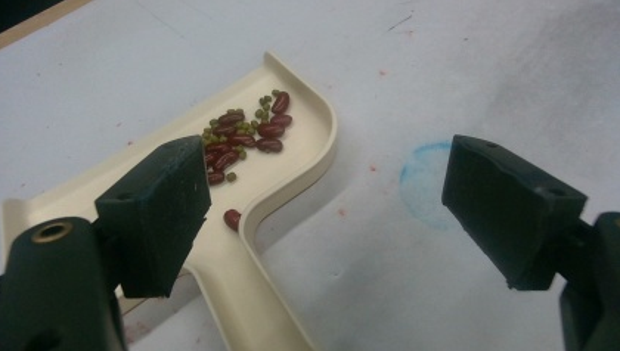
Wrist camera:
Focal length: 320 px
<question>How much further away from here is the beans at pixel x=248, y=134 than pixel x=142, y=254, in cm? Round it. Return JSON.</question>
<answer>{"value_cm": 12}</answer>
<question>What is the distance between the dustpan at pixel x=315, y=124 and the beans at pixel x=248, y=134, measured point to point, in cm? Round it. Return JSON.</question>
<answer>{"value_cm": 4}</answer>
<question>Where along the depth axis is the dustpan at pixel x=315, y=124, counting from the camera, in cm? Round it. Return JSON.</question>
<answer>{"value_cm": 19}</answer>
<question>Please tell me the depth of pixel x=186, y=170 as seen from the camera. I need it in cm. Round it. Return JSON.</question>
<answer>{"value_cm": 9}</answer>
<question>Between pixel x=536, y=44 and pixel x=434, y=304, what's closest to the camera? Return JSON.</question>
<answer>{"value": "pixel x=434, y=304"}</answer>
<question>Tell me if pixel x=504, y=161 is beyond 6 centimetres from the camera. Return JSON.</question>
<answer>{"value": true}</answer>
